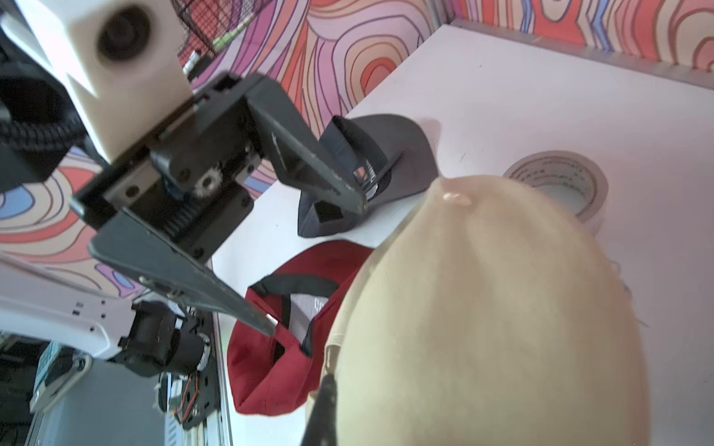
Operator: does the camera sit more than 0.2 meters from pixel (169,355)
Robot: yes
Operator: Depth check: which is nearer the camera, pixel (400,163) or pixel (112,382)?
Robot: pixel (400,163)
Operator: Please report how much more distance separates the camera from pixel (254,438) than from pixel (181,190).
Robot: approx. 0.24 meters
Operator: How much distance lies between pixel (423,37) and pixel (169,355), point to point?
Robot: approx. 0.79 meters
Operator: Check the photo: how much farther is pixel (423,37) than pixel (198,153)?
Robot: approx. 0.55 meters
